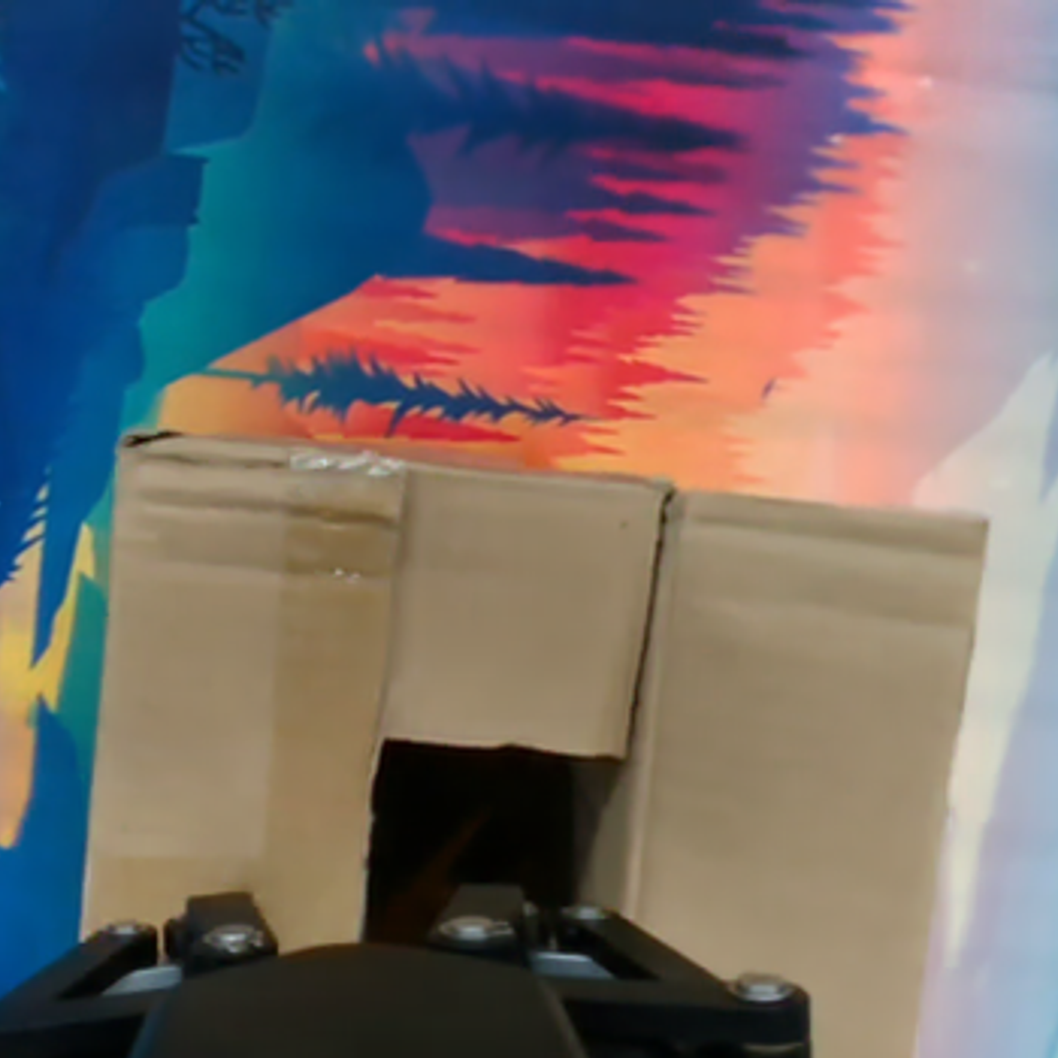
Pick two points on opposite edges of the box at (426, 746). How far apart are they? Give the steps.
Actual span ≈ 14.4 cm
Edge pixels: (100, 708), (943, 808)
Span in pixels = √((943 − 100)² + (808 − 708)²) = 849 px
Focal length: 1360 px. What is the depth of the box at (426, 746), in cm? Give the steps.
Depth = focal length × actual span / span in pixels = 1360 × 14.4 / 849 = 23.1 cm
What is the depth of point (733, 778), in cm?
23.7
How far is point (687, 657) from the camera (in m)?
0.236
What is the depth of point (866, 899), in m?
0.235
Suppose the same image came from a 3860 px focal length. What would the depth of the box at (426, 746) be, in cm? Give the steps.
Depth = focal length × actual span / span in pixels = 3860 × 14.4 / 849 = 65.5 cm
